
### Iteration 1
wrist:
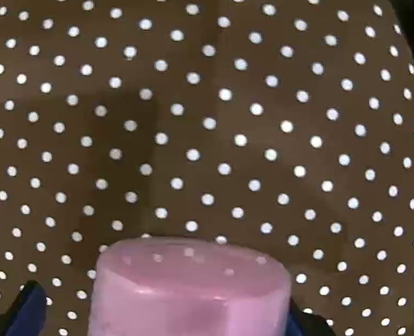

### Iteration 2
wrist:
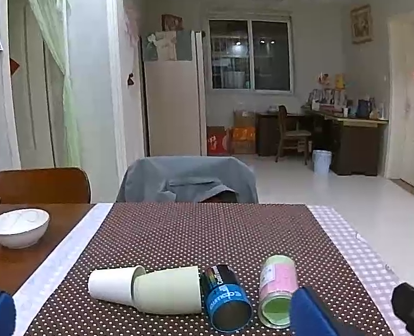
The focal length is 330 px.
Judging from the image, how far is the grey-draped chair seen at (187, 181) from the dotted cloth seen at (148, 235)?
roughly 45.6 cm
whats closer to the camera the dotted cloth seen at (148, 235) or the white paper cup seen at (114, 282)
the white paper cup
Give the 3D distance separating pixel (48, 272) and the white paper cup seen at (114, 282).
roughly 20.9 cm
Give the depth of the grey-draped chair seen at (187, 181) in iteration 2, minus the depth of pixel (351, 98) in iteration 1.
114.4 cm
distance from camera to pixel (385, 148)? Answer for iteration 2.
roughly 382.1 cm
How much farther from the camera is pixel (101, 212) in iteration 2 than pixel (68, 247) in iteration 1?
83.9 cm
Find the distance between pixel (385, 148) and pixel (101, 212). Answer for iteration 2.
roughly 390.6 cm
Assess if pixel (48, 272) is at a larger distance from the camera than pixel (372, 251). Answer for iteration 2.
no
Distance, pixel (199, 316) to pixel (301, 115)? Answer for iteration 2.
roughly 462.4 cm
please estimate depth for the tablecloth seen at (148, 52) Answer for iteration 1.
roughly 9.9 cm
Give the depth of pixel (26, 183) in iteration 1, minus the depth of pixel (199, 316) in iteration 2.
-41.0 cm
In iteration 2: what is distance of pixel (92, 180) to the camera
roughly 266.1 cm
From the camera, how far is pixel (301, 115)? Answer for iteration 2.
roughly 478.9 cm
